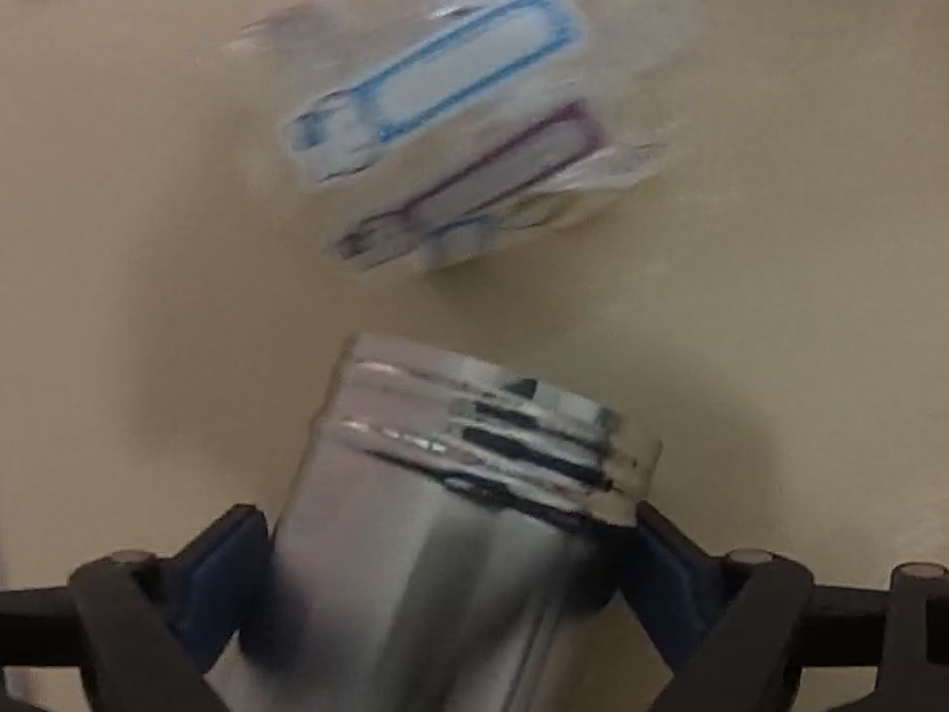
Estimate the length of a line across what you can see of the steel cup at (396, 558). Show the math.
True span ~ 4.9 cm
Opposite edges: (278, 514), (578, 626)
Apparent span = sqrt((578 - 278)**2 + (626 - 514)**2) = 320 px
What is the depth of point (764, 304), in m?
0.169
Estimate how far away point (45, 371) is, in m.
0.228
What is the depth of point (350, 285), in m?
0.203
